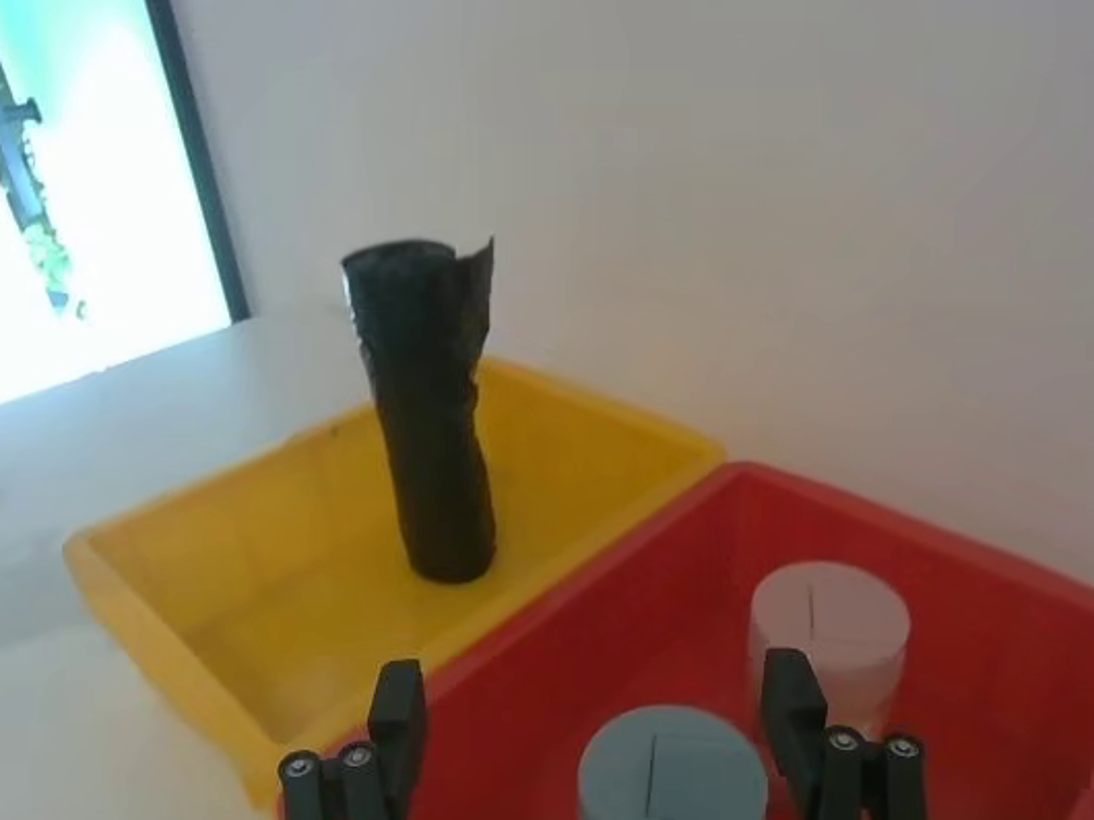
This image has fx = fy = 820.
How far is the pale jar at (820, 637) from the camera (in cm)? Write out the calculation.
Real size ≈ 4.7 cm
Opposite edges: (751, 619), (903, 659)
Apparent size = sqrt((903 - 751)^2 + (659 - 619)^2) = 157 px
Distance from the camera = focal length * real size / apparent size = 820 * 4.7 / 157 = 24.5 cm
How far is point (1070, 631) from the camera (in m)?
0.28
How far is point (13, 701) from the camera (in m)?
0.36
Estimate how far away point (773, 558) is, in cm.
36.3
